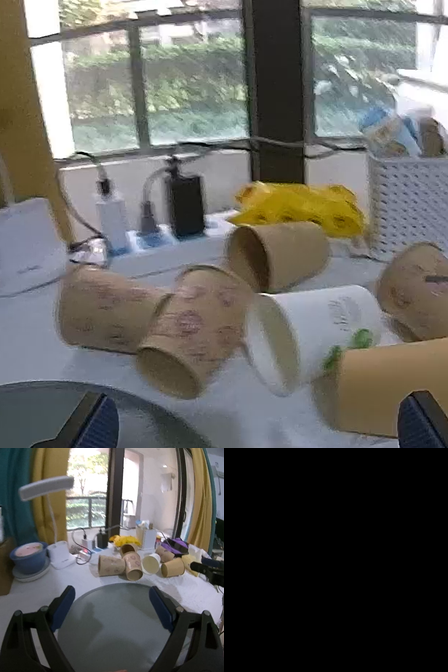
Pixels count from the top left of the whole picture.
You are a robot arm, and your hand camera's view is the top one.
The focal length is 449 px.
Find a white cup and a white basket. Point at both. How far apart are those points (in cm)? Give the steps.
White cup: at (311, 332), depth ~ 28.0 cm
White basket: at (411, 206), depth ~ 43.5 cm
Offset in the image plane ~ 16.2 cm
Depth offset = 43.5 - 28.0 = 15.5 cm
Total distance = sqrt(offset in the image plane**2 + depth offset**2) = sqrt(16.2**2 + 15.5**2) = 22.4 cm
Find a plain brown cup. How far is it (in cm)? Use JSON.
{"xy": [399, 383], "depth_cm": 23.8}
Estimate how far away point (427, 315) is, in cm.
30.9
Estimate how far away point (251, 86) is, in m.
0.54
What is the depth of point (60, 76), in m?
1.93
